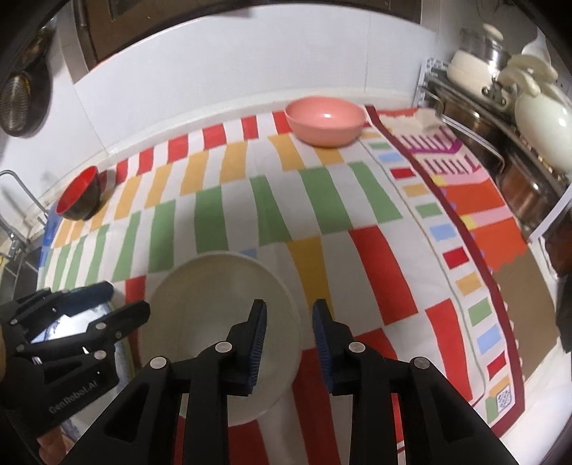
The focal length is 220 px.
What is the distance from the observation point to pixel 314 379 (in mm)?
154

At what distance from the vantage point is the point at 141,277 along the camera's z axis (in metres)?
0.214

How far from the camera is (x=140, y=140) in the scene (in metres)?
0.329

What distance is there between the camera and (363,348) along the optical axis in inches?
2.97

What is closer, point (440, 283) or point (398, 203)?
point (440, 283)

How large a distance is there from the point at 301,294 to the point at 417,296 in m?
0.115

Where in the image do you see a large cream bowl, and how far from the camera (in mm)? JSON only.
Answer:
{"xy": [214, 304], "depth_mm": 179}

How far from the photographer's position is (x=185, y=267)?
163 mm

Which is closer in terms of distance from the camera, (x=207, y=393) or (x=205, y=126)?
(x=207, y=393)

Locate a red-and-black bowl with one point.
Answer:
(80,195)

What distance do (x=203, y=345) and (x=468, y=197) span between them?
39.9 cm

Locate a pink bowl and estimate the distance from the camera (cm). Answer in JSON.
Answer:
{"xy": [325, 120], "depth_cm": 32.6}

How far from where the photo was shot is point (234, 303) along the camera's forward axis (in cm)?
17.9

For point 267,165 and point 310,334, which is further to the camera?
point 267,165

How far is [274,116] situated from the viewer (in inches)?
13.60

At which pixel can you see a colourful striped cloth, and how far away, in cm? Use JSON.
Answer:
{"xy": [321, 200], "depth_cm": 25.4}

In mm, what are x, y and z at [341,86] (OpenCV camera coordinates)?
(104, -321, 347)

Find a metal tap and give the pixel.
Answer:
(27, 189)

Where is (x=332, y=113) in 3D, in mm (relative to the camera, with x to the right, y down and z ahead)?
(73, -226, 322)

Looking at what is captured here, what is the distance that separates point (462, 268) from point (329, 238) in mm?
164

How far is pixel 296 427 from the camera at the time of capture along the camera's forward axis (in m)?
0.132

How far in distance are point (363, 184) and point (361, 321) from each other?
173mm

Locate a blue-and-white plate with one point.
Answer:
(67, 322)
